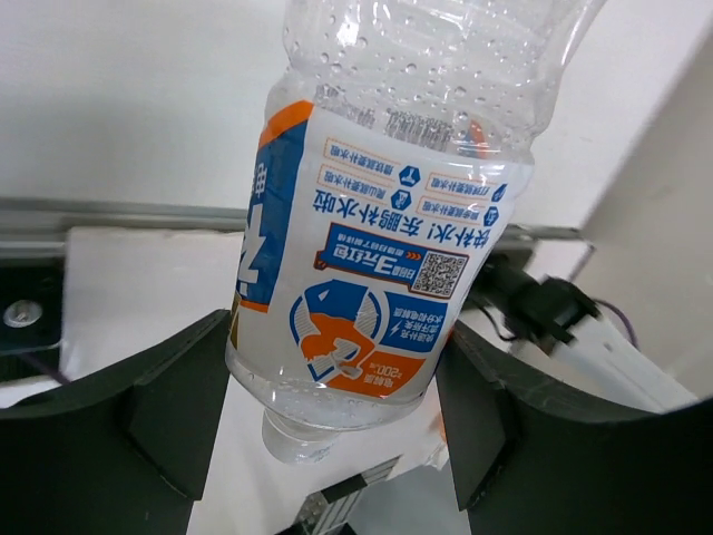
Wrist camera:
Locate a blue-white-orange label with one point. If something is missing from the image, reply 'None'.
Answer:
(368, 268)
